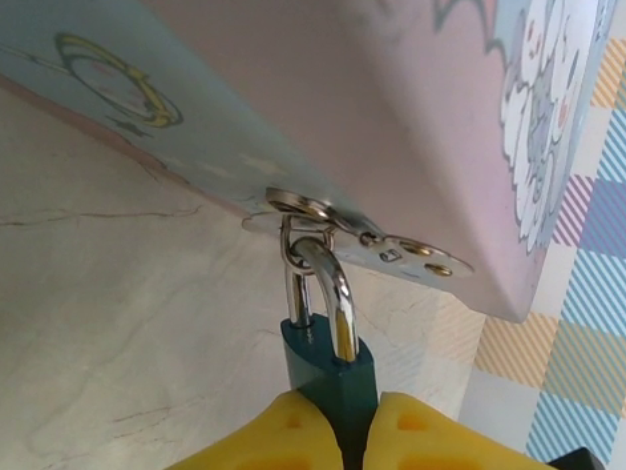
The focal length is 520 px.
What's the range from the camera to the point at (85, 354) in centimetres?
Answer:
It's roughly 11.0 centimetres from the lens.
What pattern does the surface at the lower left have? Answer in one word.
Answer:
Marble
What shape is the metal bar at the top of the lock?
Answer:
It is shaped like an upside-down U.
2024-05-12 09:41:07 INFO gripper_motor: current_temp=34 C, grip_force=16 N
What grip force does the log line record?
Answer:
The log line records a grip force of 16 N.
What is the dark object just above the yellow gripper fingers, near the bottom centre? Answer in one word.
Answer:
Padlock
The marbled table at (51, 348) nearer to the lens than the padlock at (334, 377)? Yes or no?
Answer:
No.
